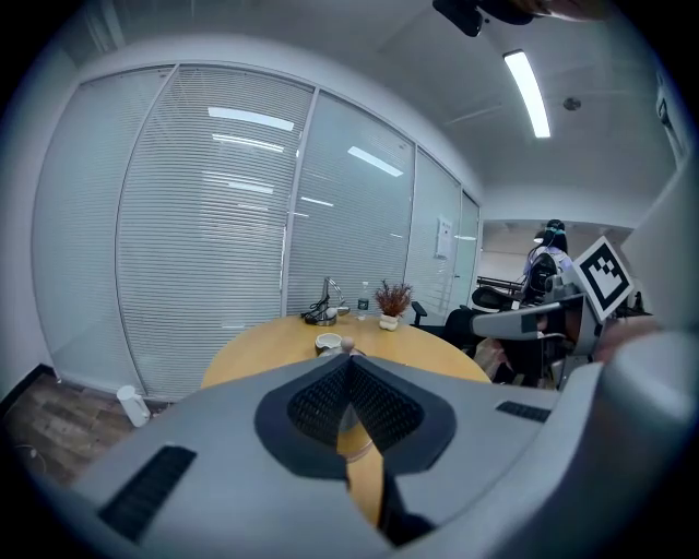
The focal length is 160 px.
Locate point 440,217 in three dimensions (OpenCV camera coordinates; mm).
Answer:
(1058, -715, 1739)

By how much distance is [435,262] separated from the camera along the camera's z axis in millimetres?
1782

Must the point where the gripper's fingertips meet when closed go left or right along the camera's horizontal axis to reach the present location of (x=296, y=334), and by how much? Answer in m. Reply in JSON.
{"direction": "left", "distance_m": 0.248}

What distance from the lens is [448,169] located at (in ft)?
5.597

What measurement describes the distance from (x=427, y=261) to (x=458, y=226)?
0.932m

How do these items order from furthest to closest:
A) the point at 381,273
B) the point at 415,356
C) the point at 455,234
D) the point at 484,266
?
the point at 484,266 > the point at 455,234 > the point at 381,273 > the point at 415,356

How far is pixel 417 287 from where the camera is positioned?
5.440ft

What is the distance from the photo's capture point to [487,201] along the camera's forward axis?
2.513 m

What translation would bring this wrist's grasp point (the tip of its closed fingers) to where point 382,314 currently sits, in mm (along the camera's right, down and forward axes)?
(161, 142, 741)

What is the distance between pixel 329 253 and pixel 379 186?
27.61 inches

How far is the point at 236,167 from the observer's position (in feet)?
2.292

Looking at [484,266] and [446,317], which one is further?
[484,266]

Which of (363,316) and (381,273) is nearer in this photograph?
(363,316)

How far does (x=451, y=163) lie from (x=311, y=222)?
7.243 ft

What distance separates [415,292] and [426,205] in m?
0.921

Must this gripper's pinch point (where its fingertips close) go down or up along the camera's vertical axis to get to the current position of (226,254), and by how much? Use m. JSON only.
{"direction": "up", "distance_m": 0.181}

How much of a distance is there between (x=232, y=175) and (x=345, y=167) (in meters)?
0.735

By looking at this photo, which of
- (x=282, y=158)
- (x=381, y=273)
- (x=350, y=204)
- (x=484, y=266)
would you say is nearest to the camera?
(x=282, y=158)

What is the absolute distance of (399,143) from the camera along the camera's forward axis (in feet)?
4.153

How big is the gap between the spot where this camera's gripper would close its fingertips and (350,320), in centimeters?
84.8

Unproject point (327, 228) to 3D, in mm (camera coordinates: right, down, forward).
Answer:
(-156, -326, 1049)

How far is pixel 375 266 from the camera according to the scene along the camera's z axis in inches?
51.32

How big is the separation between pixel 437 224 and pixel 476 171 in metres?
1.988

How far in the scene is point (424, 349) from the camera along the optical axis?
650 millimetres

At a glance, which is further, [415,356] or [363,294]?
[363,294]

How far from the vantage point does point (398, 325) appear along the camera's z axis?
912 mm

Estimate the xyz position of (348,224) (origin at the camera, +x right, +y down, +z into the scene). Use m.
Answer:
(-0.014, -0.380, 1.126)
